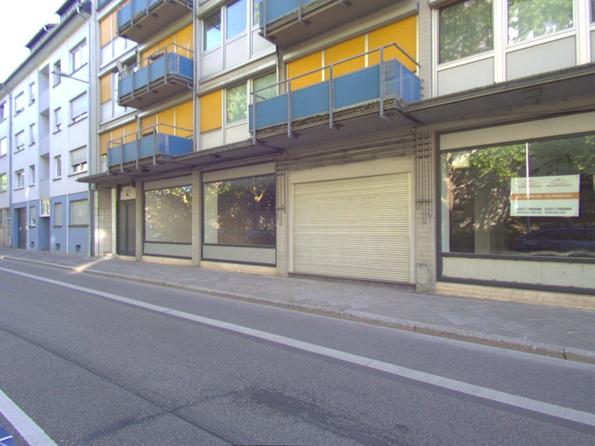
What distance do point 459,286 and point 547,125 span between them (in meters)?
3.28

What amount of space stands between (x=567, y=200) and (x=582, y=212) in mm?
294

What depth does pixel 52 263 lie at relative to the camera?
1638 cm

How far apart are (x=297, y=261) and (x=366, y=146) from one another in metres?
3.54

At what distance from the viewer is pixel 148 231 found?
1554 cm

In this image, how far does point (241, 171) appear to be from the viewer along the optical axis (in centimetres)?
1168

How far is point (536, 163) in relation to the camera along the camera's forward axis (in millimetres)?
12106

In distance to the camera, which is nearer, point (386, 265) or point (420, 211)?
point (420, 211)

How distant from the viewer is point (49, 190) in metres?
22.3

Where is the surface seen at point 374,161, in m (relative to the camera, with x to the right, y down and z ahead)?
(1.80, -1.42, 8.93)

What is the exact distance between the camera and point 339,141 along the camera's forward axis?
9.40m

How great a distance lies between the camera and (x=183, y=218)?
1697cm

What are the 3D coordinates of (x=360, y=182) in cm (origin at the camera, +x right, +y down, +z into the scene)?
(153, -97, 918)

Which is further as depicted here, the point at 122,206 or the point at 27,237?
the point at 27,237

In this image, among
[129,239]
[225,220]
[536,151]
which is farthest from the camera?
[225,220]

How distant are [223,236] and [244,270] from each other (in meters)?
7.70

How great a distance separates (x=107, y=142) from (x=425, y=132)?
15.2 metres

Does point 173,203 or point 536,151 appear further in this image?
point 173,203

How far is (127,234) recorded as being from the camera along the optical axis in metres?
16.1

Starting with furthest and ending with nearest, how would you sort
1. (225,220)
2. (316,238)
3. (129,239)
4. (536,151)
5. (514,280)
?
(225,220)
(129,239)
(316,238)
(536,151)
(514,280)

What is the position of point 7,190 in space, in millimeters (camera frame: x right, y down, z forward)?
(-22999, -2490, 27820)

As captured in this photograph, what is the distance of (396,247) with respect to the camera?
28.2 feet

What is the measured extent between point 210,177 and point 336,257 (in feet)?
18.1
